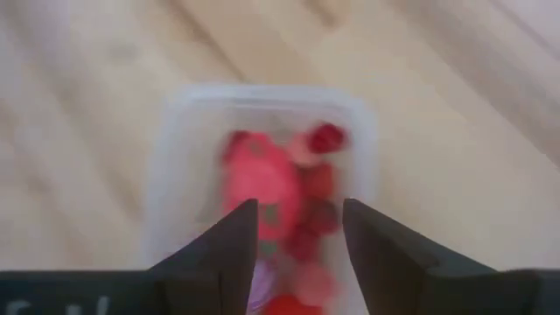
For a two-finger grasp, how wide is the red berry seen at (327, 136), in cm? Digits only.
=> 2.0
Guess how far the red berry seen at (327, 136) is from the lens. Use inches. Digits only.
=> 6.2
